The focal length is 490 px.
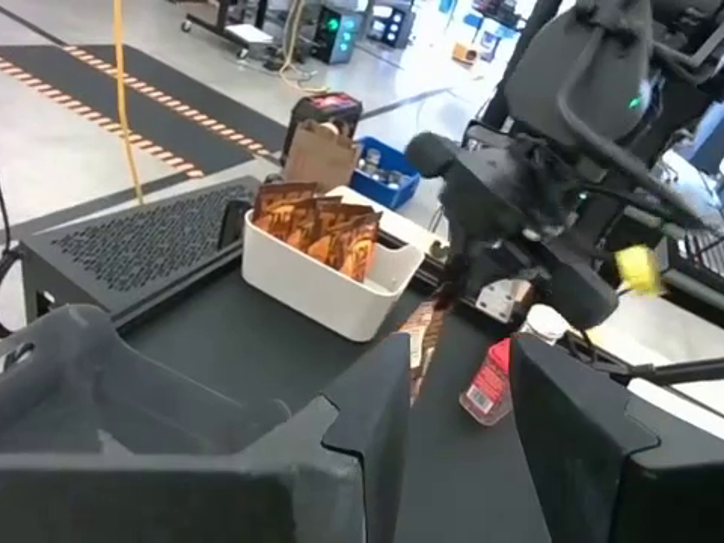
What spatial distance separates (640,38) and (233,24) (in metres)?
5.16

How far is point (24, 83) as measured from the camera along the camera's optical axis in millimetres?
2751

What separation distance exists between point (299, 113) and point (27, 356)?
2.40m

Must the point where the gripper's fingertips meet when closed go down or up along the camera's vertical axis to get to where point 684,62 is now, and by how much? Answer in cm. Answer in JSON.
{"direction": "up", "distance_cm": 13.4}

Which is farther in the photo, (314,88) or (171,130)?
(314,88)

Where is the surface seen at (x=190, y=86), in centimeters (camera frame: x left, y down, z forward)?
(115.5, -126.0, 346.6)

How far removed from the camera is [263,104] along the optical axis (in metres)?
3.63

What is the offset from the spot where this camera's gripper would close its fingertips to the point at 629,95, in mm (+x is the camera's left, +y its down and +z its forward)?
(-104, -103, 110)

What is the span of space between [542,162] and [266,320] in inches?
14.38

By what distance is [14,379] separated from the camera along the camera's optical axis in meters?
0.36

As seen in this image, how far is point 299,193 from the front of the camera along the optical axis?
0.57 m

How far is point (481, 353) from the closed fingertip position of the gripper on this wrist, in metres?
0.55

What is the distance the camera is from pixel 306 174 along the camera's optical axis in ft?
8.43

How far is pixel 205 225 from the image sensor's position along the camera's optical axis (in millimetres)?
1153

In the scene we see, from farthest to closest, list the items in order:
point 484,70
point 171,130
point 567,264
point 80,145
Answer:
point 484,70, point 171,130, point 80,145, point 567,264

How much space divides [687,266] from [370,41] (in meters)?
5.59

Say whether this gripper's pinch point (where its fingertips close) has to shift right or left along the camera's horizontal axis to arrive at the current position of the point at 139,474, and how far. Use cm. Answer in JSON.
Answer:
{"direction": "left", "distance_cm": 3.7}

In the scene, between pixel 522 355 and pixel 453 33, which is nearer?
pixel 522 355

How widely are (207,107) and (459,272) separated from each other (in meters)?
3.25

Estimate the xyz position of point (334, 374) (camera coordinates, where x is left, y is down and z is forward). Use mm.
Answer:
(28, 110, 526)

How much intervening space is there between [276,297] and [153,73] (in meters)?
3.42

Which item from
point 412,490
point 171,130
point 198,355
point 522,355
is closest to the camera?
point 522,355

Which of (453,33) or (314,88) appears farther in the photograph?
(453,33)

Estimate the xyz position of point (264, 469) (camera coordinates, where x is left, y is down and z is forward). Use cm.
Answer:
(0.7, 1.5, 3.7)

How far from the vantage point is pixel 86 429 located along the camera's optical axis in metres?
0.40

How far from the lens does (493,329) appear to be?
677 millimetres

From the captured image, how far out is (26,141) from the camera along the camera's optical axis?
2328 millimetres
